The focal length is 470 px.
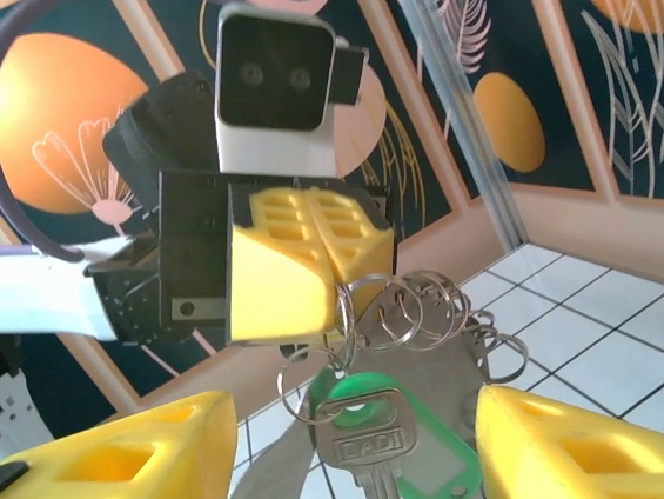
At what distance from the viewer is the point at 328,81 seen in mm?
180

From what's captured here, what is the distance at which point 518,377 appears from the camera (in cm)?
56.8

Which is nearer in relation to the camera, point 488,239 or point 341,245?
point 341,245

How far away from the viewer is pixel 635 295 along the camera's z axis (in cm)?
60.0

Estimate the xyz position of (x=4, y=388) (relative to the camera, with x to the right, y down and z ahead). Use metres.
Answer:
(-0.293, 0.124, 0.421)

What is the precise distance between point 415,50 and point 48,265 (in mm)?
693

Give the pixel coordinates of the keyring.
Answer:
(422, 306)

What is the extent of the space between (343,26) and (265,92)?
0.672 m

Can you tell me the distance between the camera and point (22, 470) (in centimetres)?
6.5

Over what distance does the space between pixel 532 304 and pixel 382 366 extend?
2.077ft

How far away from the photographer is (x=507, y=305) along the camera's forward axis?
2.370ft

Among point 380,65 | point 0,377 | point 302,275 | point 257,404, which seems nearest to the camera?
point 302,275

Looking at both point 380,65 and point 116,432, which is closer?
point 116,432

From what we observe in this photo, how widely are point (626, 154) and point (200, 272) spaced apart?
0.585 metres

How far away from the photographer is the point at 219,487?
85 mm

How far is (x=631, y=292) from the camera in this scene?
610 millimetres

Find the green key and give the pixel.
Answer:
(367, 427)

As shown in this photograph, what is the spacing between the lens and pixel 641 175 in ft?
1.858

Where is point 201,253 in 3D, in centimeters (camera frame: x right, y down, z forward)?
(-5.2, 0.2, 18.8)
